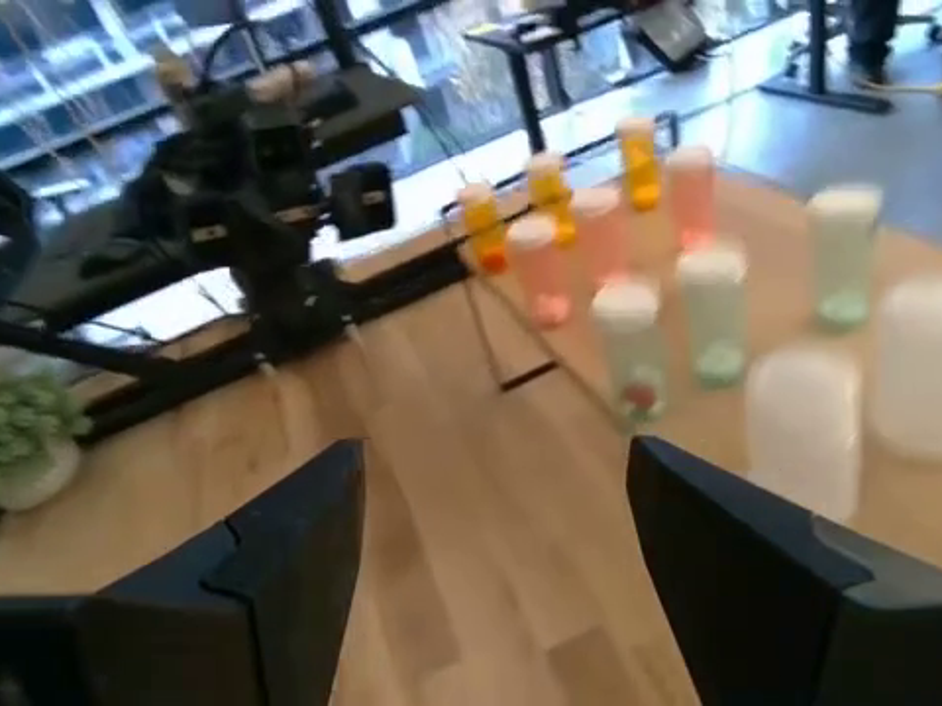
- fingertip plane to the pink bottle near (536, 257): 244 millimeters
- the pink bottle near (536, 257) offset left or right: 38 millimeters to the right
